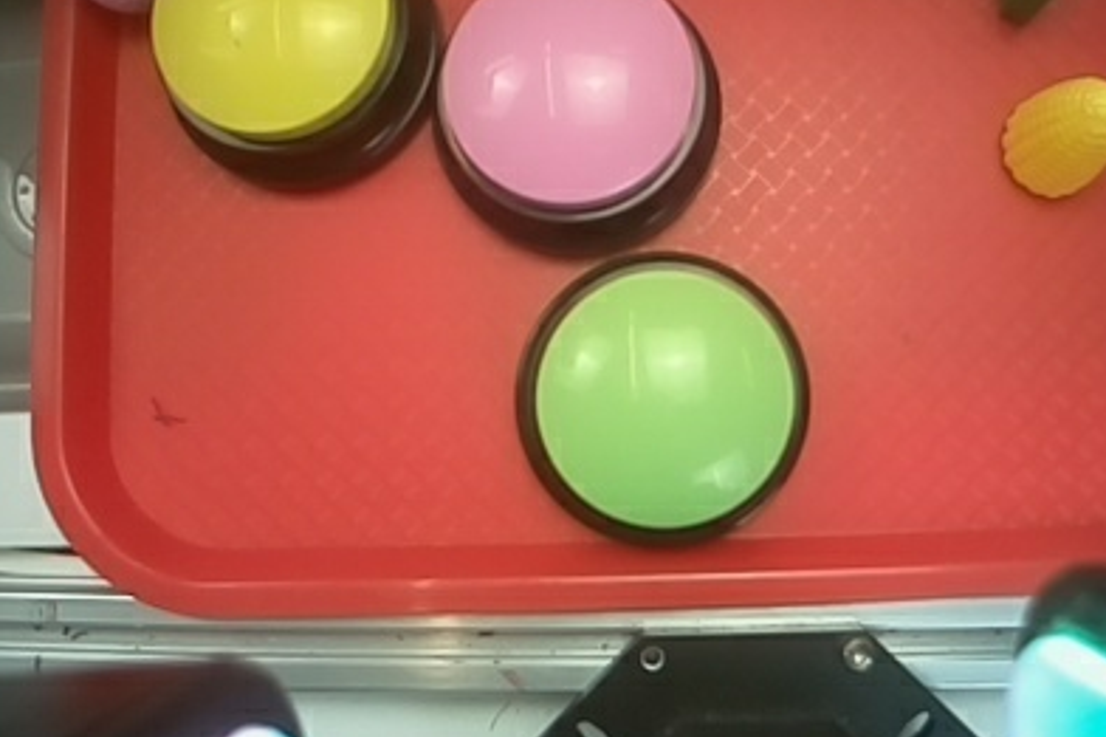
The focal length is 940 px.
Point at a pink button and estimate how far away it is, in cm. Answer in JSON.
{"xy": [571, 94], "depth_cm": 28.0}
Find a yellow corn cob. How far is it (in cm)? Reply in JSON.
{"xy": [1067, 131], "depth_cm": 28.9}
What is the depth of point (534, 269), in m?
0.312
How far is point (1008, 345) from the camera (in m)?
0.307
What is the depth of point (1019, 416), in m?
0.305
